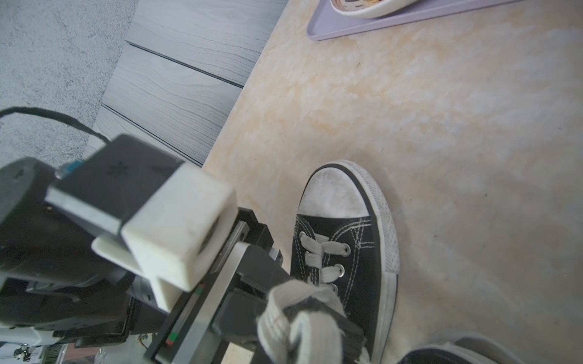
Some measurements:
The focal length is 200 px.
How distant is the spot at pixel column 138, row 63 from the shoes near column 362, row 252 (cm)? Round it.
54 centimeters.
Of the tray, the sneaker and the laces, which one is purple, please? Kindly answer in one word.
Tray
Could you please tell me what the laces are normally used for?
They are used to tighten and fasten a shoe on the foot.
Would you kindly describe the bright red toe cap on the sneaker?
The toe cap on the sneaker is actually white, not red.
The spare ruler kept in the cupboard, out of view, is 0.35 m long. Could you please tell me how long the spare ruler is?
0.35 m long
